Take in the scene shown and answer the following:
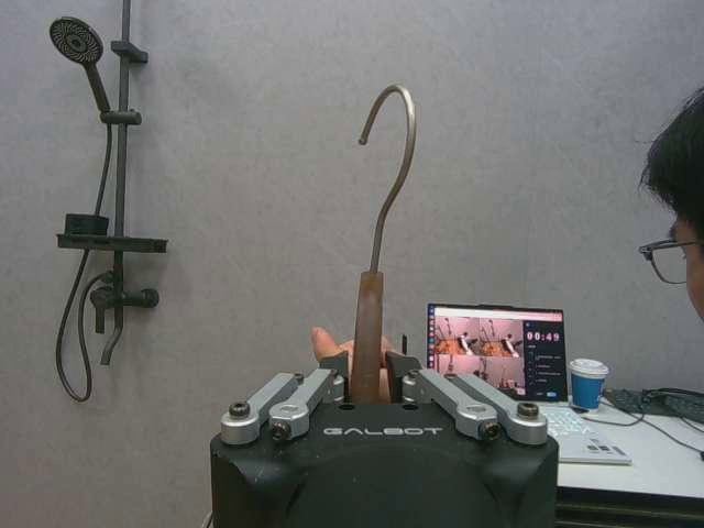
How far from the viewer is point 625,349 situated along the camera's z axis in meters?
1.10

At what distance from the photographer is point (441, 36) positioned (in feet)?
3.64

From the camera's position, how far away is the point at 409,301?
113.3 centimetres

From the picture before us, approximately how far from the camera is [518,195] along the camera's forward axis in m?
1.11

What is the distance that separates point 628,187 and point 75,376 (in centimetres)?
179.1

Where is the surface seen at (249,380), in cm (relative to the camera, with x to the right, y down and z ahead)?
(-31.4, 35.8, 116.9)

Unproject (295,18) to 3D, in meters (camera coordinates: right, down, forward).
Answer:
(-0.168, -0.739, 1.129)

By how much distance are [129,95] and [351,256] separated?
0.86 meters

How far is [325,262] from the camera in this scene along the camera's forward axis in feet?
3.76

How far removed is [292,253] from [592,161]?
919mm

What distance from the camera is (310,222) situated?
3.758 feet

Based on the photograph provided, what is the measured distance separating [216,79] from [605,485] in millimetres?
1389

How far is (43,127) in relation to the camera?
118.1 centimetres

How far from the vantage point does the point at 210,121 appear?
1.15 meters

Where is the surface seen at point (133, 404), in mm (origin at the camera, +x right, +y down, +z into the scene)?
(-692, 446, 1194)

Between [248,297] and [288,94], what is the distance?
62.8 centimetres

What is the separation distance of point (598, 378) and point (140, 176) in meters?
1.42

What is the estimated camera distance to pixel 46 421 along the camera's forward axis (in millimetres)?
1212
